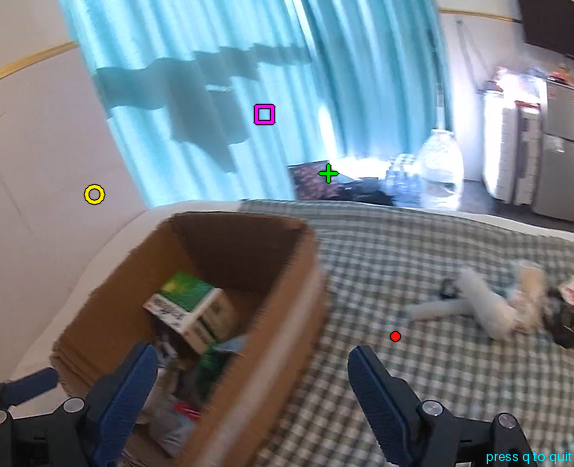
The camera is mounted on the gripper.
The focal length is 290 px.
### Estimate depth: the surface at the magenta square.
That's 1.323 m.

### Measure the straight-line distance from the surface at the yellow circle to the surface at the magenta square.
That's roughly 0.919 m.

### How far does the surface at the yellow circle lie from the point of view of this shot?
The surface at the yellow circle sits about 0.628 m away.

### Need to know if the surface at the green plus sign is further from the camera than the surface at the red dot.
yes

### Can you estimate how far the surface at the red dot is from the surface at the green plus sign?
~1.581 m

